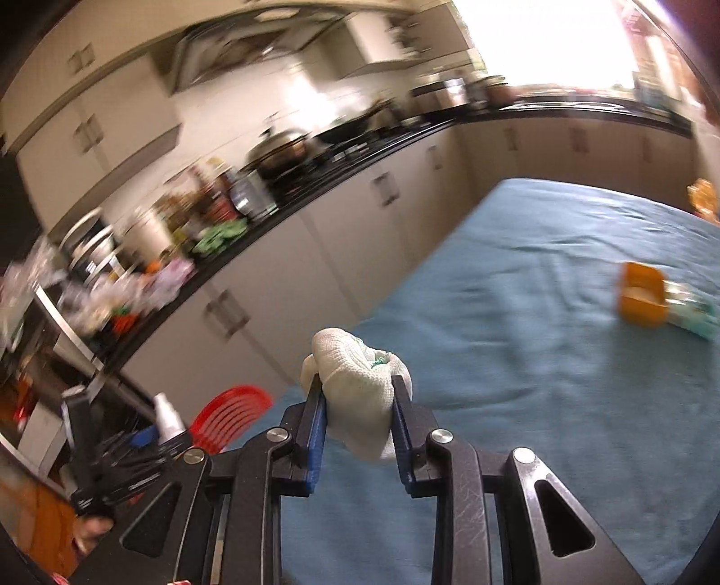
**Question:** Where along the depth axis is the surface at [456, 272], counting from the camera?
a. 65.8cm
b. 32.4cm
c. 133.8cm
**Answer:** b

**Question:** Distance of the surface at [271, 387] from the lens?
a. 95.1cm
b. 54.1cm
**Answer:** a

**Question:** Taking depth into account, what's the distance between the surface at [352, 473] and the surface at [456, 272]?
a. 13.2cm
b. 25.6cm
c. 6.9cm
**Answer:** b

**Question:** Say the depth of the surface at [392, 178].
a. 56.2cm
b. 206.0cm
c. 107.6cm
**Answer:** c

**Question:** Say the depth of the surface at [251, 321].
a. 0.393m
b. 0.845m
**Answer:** b

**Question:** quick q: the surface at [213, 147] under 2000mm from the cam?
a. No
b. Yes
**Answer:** b

